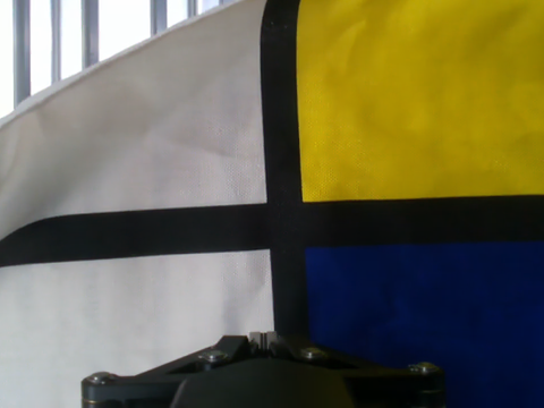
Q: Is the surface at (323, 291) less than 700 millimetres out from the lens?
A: Yep
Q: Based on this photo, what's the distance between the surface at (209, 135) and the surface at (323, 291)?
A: About 114 millimetres
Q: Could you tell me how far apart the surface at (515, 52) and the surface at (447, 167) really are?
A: About 75 millimetres
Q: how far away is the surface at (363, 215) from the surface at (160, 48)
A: About 146 millimetres
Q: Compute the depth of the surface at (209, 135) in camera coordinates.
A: About 298 millimetres
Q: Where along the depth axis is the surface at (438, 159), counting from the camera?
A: About 298 millimetres
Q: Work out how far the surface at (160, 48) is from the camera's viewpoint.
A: About 270 millimetres
